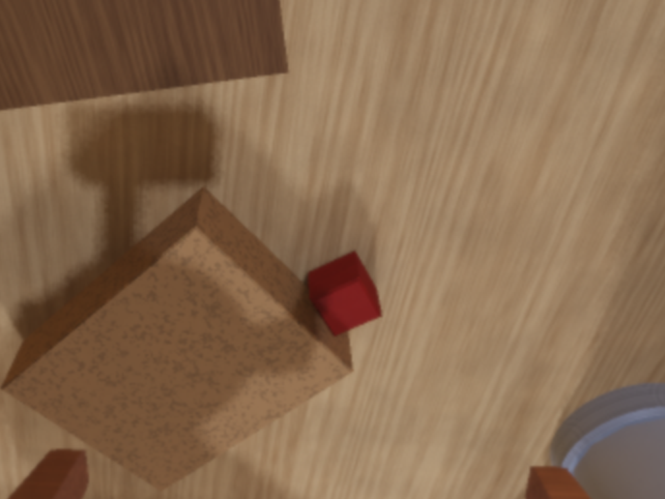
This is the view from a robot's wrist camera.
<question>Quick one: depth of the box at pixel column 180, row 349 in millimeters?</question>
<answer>291</answer>
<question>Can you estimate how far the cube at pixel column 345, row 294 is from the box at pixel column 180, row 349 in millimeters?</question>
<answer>76</answer>
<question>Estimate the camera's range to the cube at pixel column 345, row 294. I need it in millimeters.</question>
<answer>296</answer>
